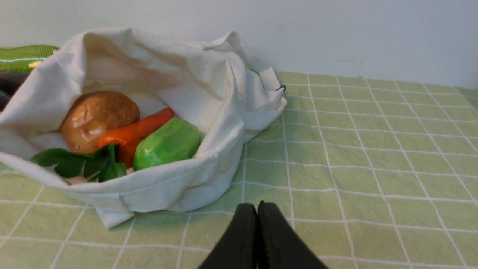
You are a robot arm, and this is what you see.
Tell me how far into the scene the bag sits, measured from the camera. Answer in centimetres. Number only.
=> 36.0
Can you estimate how long the tan potato is, in centimetres? Number only.
=> 7.7
